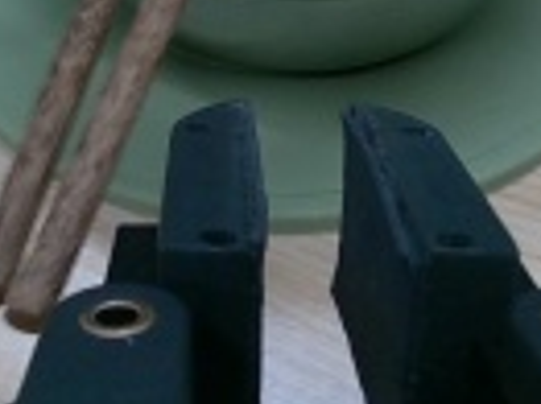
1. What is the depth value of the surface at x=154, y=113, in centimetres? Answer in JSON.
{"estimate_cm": 18.1}
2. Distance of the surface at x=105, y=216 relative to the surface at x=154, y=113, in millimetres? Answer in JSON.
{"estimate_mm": 25}
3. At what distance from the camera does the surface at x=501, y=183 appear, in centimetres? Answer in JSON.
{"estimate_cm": 17.2}
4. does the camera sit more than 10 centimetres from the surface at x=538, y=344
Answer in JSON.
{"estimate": false}
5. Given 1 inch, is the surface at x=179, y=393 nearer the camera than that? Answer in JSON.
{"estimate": false}
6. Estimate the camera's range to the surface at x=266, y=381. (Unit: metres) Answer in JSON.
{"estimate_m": 0.146}
